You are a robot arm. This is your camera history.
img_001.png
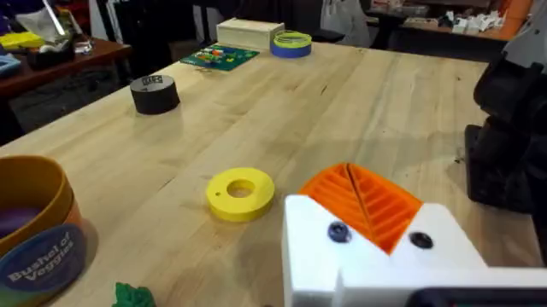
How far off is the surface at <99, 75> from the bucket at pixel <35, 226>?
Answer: approximately 3655 millimetres
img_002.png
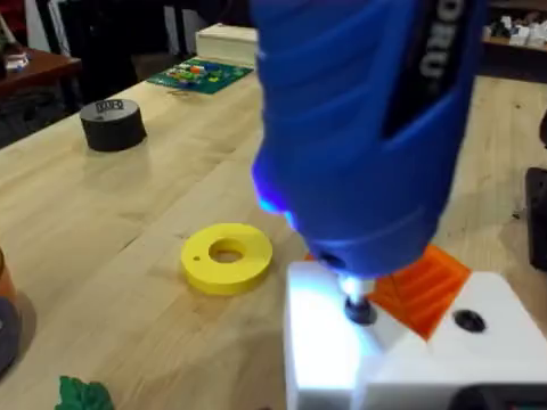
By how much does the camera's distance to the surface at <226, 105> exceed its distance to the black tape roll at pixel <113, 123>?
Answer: approximately 162 millimetres
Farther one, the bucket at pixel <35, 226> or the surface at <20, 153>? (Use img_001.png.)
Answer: the surface at <20, 153>
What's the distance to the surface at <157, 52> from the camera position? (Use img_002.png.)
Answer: approximately 2655 millimetres
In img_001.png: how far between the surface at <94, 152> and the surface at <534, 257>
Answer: approximately 609 millimetres
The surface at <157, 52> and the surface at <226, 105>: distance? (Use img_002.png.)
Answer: approximately 2164 millimetres
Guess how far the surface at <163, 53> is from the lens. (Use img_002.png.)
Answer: approximately 2691 millimetres
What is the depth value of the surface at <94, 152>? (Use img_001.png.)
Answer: approximately 510 millimetres
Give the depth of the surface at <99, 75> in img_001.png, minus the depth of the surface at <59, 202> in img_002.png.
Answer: 2867 millimetres
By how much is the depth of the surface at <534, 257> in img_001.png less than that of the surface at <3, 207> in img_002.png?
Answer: 160 millimetres
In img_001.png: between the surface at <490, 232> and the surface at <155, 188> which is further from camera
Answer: the surface at <155, 188>
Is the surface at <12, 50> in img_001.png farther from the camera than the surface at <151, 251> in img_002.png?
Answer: yes
